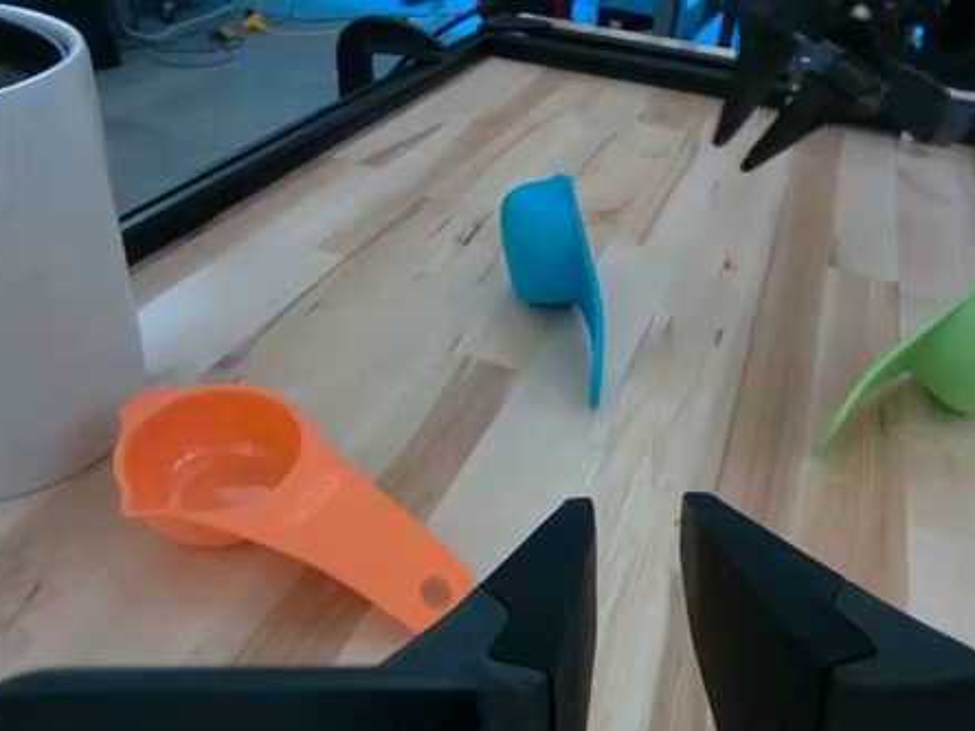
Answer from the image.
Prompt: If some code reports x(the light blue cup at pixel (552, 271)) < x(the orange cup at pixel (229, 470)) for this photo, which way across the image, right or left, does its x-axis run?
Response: left

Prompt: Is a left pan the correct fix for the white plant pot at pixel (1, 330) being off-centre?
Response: yes

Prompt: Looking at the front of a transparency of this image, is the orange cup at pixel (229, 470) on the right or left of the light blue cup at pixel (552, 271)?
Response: left

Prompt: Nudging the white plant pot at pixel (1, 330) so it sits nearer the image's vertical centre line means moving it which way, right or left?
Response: right

